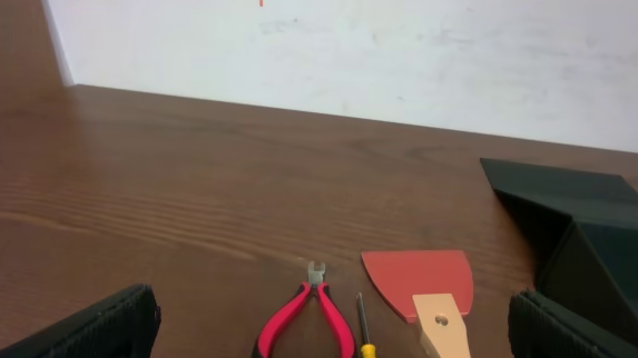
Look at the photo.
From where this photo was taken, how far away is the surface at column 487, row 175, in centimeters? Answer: In this image, the depth of the surface at column 487, row 175 is roughly 47.4cm.
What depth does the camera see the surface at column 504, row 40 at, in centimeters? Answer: The distance between the camera and the surface at column 504, row 40 comes out to 50.7cm.
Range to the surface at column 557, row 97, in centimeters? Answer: The surface at column 557, row 97 sits 53.1cm from the camera.
